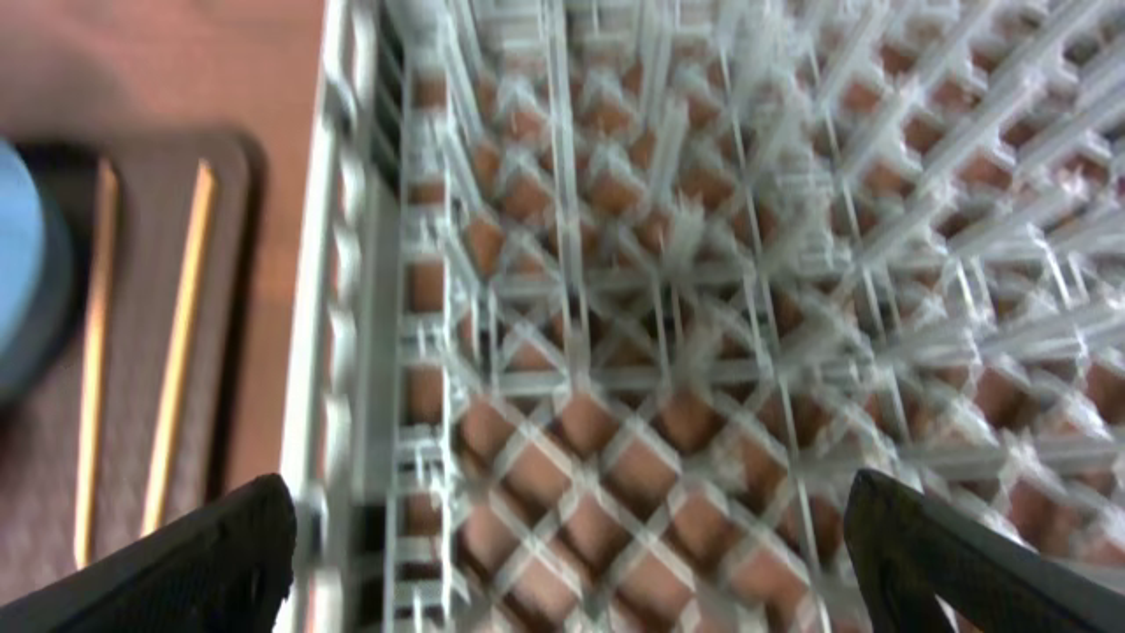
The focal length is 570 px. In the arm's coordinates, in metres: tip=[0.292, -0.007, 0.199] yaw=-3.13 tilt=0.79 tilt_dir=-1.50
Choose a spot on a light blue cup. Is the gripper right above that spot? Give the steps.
Light blue cup: pixel (37, 248)
Going straight down, the gripper lands at: (581, 525)
Error right in the image ≈ -0.287 m
Error up in the image ≈ 0.135 m
Image right, in the arm's axes = (cos(yaw), sin(yaw)) = (cos(-3.13), sin(-3.13)) = (-1.000, -0.012)
Image up, in the arm's axes = (-sin(yaw), cos(yaw)) = (0.012, -1.000)
Move = error right × image right + error up × image up = -0.287 × (-1.000, -0.012) + 0.135 × (0.012, -1.000) = (0.289, -0.132) m
New position = tip + move = (0.292, -0.007) + (0.289, -0.132) = (0.581, -0.139) m
Length of the move = √(0.289² + (-0.132)²) = 0.318 m
Lined up (within 0.02 m)? 0.318 ≥ 0.02, so no
